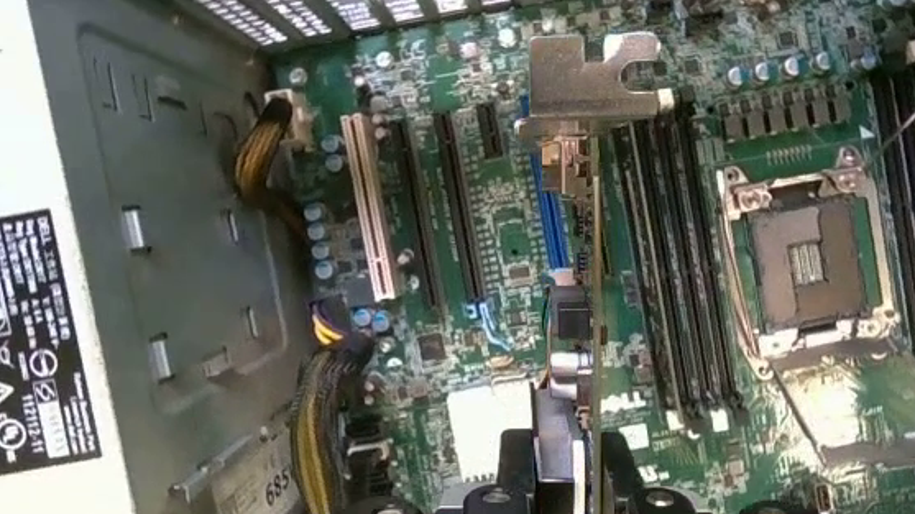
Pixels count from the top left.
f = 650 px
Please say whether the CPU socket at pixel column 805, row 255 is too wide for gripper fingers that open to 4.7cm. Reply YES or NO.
YES
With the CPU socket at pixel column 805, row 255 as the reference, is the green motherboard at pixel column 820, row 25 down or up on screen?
Up
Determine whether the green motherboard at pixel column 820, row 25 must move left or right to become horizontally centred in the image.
Left
